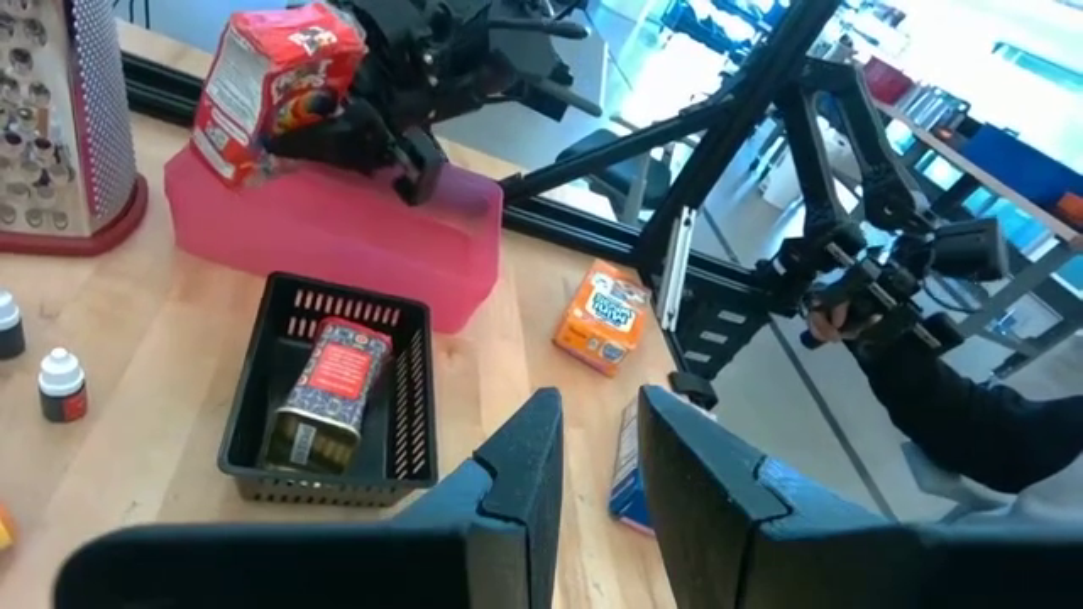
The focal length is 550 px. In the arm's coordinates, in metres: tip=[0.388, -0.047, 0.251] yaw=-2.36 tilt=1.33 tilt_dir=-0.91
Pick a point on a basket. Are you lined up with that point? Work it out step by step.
Basket: pixel (393, 466)
Spot straight below the gripper: below the picture
Error right in the picture ~ -0.012 m
Error up in the picture ~ 0.153 m
Picture right, in the arm's axes = (cos(yaw), sin(yaw)) = (cos(-2.36), sin(-2.36)) = (-0.710, -0.704)
Picture up, in the arm's axes = (-sin(yaw), cos(yaw)) = (0.704, -0.710)
Move = error right * picture right + error up * picture up = -0.012 * (-0.710, -0.704) + 0.153 * (0.704, -0.710) = (0.116, -0.100) m
New position = tip + move = (0.388, -0.047) + (0.116, -0.100) = (0.504, -0.147) m
Length of the move = sqrt(0.116**2 + (-0.100)**2) = 0.153 m
Lined up (within 0.02 m)? 0.153 >= 0.02, so no
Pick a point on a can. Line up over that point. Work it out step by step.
Can: pixel (313, 440)
Spot straight below the gripper: below the picture
Error right in the picture ~ -0.062 m
Error up in the picture ~ 0.126 m
Picture right, in the arm's axes = (cos(yaw), sin(yaw)) = (cos(-2.36), sin(-2.36)) = (-0.710, -0.704)
Picture up, in the arm's axes = (-sin(yaw), cos(yaw)) = (0.704, -0.710)
Move = error right * picture right + error up * picture up = -0.062 * (-0.710, -0.704) + 0.126 * (0.704, -0.710) = (0.133, -0.046) m
New position = tip + move = (0.388, -0.047) + (0.133, -0.046) = (0.521, -0.093) m
Length of the move = sqrt(0.133**2 + (-0.046)**2) = 0.141 m
Lined up to begin with (within 0.02 m)? 0.141 >= 0.02, so no
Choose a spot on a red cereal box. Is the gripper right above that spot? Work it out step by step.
Red cereal box: pixel (291, 49)
Spot straight below the gripper: below the picture
Error right in the picture ~ -0.152 m
Error up in the picture ~ 0.267 m
Picture right, in the arm's axes = (cos(yaw), sin(yaw)) = (cos(-2.36), sin(-2.36)) = (-0.710, -0.704)
Picture up, in the arm's axes = (-sin(yaw), cos(yaw)) = (0.704, -0.710)
Move = error right * picture right + error up * picture up = -0.152 * (-0.710, -0.704) + 0.267 * (0.704, -0.710) = (0.296, -0.083) m
New position = tip + move = (0.388, -0.047) + (0.296, -0.083) = (0.684, -0.130) m
Length of the move = sqrt(0.296**2 + (-0.083)**2) = 0.307 m
Lined up (within 0.02 m)? 0.307 >= 0.02, so no
